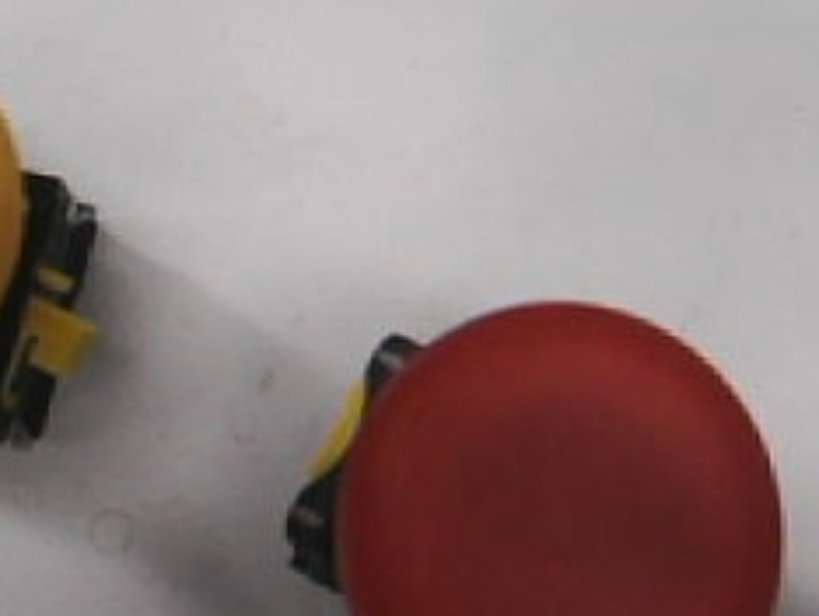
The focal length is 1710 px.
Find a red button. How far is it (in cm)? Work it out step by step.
Location: (561, 509)
Edges: (337, 537), (778, 537)
Span in pixels = 778 - 337 = 441 px
Actual span: about 3.8 cm
Distance from the camera = focal length * actual span / span in pixels = 1710 * 3.8 / 441 = 14.7 cm
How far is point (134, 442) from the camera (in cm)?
21.6
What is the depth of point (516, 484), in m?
0.147
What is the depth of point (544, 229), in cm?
22.8
